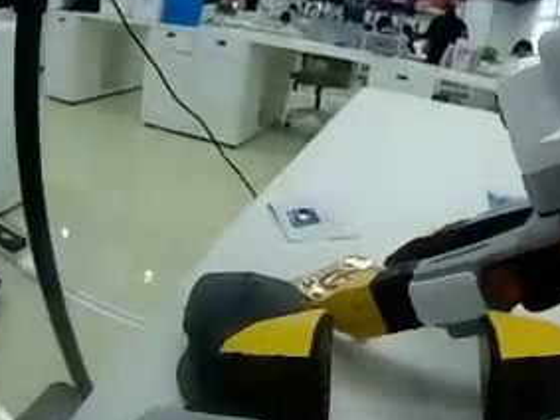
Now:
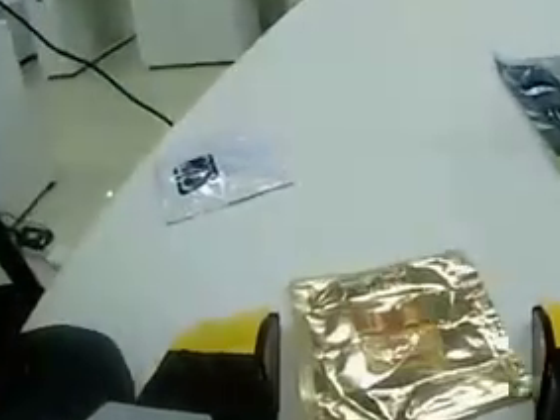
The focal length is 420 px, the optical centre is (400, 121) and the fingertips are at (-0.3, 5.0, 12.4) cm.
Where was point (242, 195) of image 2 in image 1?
[337, 235]
